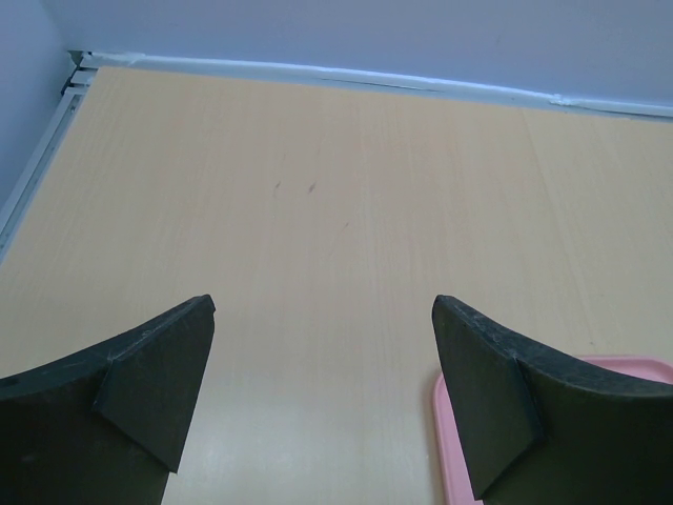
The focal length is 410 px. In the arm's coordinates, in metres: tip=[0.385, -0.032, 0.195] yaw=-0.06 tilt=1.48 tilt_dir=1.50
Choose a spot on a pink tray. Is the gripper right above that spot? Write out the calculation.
Pink tray: pixel (650, 368)
Where the gripper would land: (308, 418)
Offset right in the image: about 0.284 m
Offset up in the image: about 0.041 m
Image right, in the arm's axes = (cos(yaw), sin(yaw)) = (cos(-0.06), sin(-0.06)) = (0.998, -0.060)
Image up, in the arm's axes = (-sin(yaw), cos(yaw)) = (0.060, 0.998)
Move = offset right * image right + offset up * image up = 0.284 * (0.998, -0.060) + 0.041 * (0.060, 0.998) = (0.286, 0.024) m
Goal = tip + move = (0.385, -0.032) + (0.286, 0.024) = (0.671, -0.008) m
Length of the move = sqrt(0.286^2 + 0.024^2) = 0.287 m
Lined up (within 0.02 m)? 0.287 >= 0.02, so no
